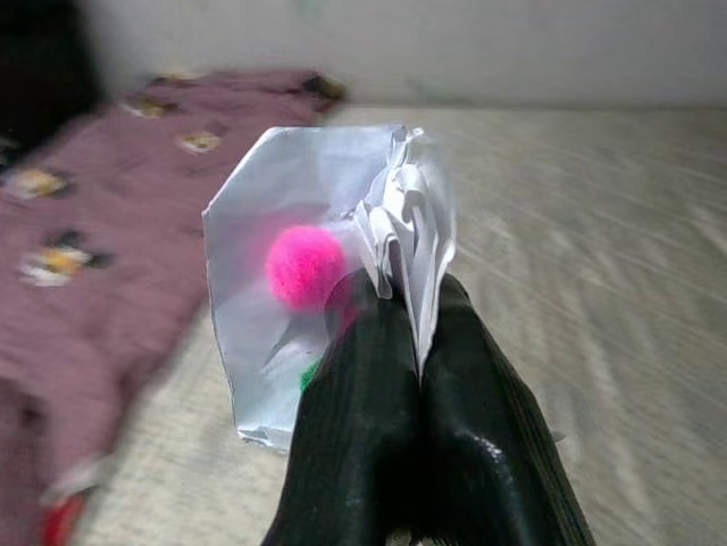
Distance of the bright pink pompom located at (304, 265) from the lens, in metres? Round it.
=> 0.11 metres
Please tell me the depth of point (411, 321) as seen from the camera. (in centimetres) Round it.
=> 7 centimetres
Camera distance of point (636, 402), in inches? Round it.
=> 20 inches
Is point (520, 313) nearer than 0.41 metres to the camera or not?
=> Nope
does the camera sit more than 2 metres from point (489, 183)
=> Nope
